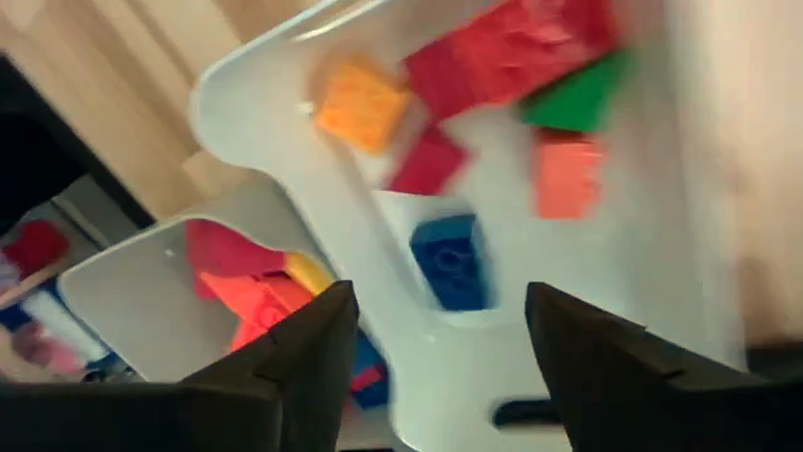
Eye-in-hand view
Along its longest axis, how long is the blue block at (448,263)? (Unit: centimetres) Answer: 5.2
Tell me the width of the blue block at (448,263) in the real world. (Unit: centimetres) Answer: 3.2
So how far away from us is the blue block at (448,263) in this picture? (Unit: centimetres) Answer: 20.9
